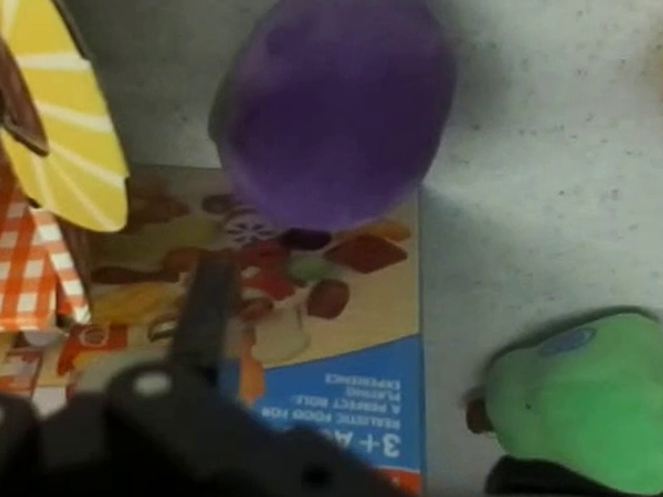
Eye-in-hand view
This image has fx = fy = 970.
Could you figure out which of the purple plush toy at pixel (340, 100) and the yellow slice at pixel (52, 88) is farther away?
The purple plush toy
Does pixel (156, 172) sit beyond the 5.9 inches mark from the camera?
Yes
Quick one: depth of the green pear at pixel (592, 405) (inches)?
Around 14.7 inches
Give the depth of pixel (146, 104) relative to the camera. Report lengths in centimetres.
Around 34.3 centimetres
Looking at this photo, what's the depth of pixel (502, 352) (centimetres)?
Around 43.0 centimetres
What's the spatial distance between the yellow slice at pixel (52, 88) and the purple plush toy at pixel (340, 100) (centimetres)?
Around 9.6 centimetres
